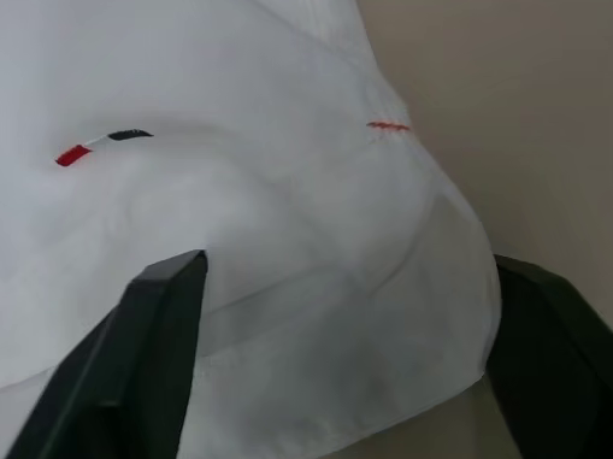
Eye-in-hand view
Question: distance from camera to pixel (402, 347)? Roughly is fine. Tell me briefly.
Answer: Roughly 0.09 m from the viewpoint.

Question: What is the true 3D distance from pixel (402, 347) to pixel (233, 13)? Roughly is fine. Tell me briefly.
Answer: approx 0.08 m

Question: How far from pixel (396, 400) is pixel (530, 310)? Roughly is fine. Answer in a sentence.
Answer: It comes to 0.03 m.

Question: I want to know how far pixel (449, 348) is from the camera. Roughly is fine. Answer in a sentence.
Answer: That's 0.09 m.

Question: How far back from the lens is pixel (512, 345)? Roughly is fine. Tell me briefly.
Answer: Roughly 0.08 m.

